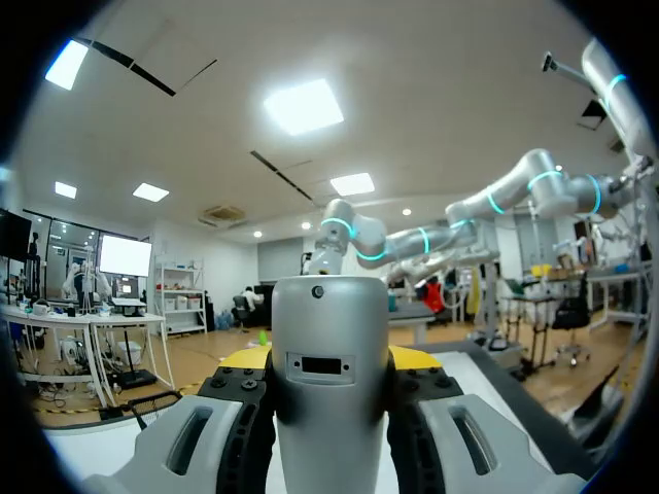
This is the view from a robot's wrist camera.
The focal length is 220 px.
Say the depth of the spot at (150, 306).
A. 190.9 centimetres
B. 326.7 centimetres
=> B
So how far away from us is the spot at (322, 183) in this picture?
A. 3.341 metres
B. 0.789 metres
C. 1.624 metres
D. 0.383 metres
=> A
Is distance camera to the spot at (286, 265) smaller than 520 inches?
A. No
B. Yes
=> B
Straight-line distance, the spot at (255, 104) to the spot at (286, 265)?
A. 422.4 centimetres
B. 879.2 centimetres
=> A
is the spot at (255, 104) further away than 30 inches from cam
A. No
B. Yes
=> B
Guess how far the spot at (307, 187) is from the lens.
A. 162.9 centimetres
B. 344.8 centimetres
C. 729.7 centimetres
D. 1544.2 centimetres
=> B
